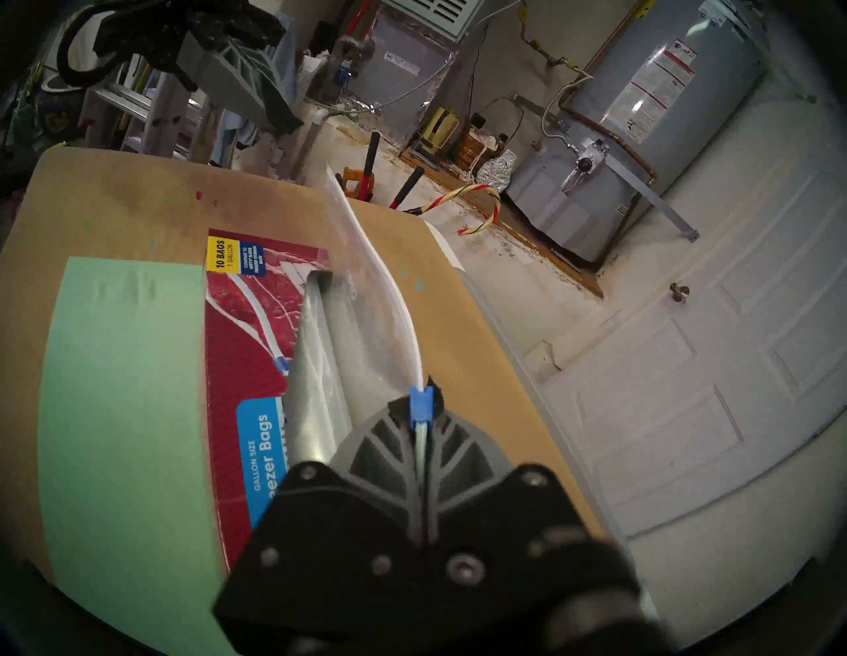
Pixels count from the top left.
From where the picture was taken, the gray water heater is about 1.025 m away.
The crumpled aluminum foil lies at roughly 1.496 m from the camera.
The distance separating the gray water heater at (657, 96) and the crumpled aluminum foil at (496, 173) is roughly 0.747 m.
